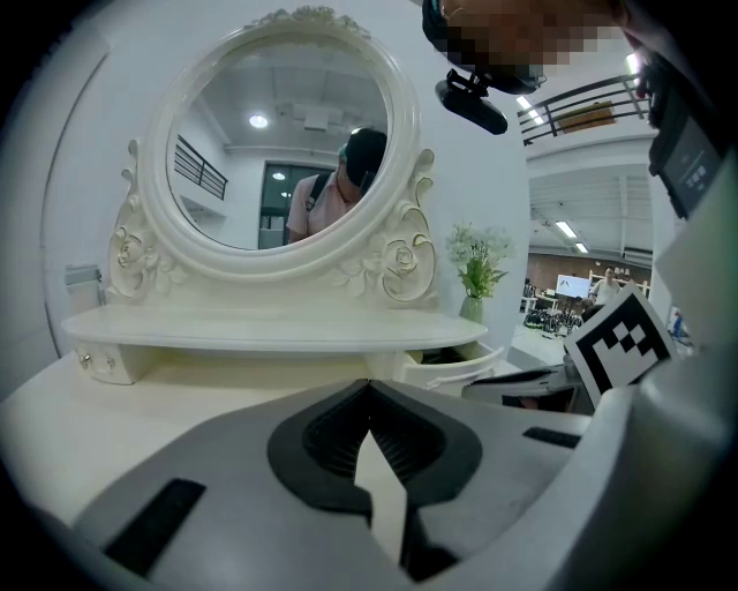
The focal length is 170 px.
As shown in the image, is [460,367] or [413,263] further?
[413,263]

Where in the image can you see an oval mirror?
[283,137]

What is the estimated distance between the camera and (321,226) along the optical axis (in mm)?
273

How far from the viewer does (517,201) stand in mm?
477

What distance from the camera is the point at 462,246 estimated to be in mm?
272

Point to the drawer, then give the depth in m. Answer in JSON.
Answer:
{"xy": [462, 367], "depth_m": 0.177}

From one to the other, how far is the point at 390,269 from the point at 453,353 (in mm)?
174

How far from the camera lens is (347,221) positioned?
260mm

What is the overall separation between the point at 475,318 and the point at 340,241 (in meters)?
0.315

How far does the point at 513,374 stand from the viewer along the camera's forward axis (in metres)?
0.165

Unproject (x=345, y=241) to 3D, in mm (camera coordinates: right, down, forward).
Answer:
(-34, -83, 267)

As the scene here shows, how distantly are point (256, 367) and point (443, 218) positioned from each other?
47.3 cm

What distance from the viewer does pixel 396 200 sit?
28.0 centimetres

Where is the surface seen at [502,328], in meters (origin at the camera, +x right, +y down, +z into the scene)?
(0.522, 0.131, 0.568)

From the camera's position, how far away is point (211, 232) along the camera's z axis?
24.1 centimetres

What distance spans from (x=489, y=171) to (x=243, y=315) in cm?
71.4

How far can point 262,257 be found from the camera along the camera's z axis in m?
0.234

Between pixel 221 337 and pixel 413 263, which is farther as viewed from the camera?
pixel 413 263
